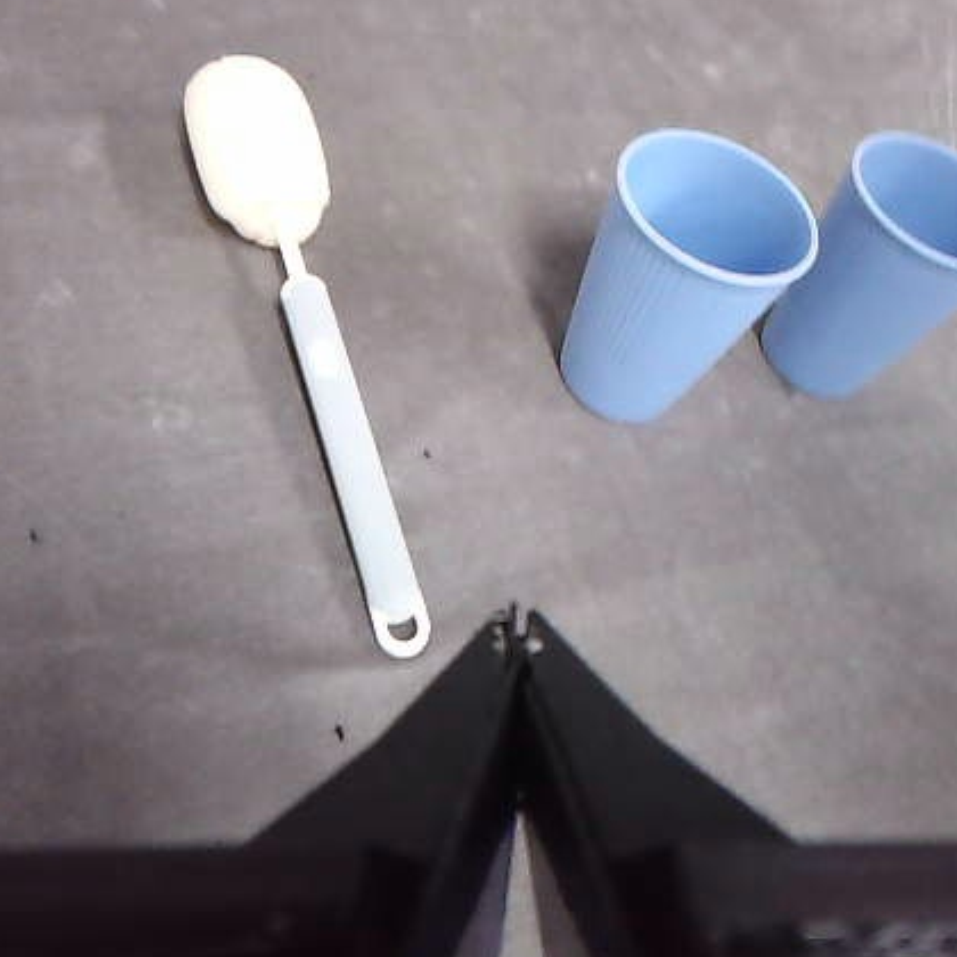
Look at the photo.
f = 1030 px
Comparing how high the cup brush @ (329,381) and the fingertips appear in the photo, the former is higher.
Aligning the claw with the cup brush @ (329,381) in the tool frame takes 7.1 cm to the left and 4.5 cm down.
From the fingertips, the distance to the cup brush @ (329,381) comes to 27.3 cm.
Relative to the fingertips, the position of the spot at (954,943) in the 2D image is lower.
